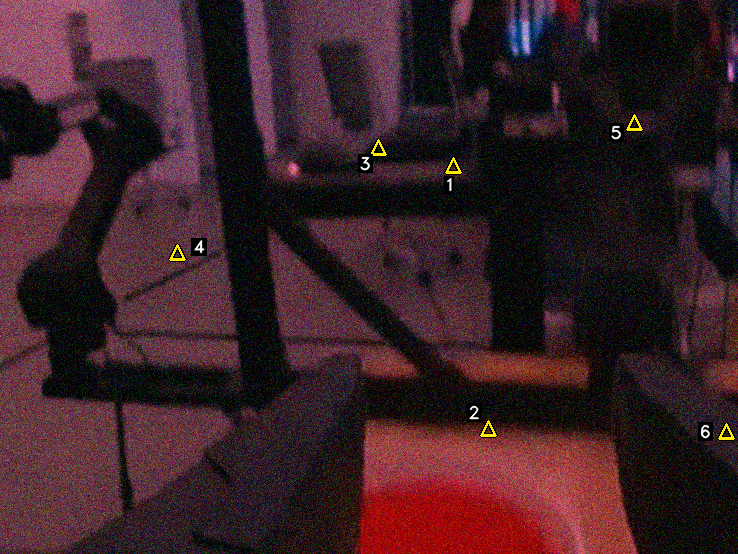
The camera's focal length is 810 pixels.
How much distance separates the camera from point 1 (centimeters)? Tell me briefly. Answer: The estimated depth of point 1 from the camera is 114.6cm.
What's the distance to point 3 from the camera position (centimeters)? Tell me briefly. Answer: Point 3 is at a depth of 123.7cm.
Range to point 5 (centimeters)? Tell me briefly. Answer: Measured from the camera, point 5 is 44.1cm away.
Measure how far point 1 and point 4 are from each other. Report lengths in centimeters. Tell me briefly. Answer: The distance of point 1 from point 4 is about 345.8cm.
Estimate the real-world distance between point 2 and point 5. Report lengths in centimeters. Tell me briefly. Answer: The segment joining point 2 and point 5 has a length of 41.3cm.
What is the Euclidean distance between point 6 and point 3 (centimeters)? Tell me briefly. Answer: In the real scene, point 6 and point 3 are separated by 117.8cm, point to point.
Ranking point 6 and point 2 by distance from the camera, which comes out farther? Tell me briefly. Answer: Comparing how far point 6 and point 2 are from the camera, the farther is point 2.
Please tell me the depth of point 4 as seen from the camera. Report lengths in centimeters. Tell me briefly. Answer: The camera sees point 4 at a depth of 440.9cm.
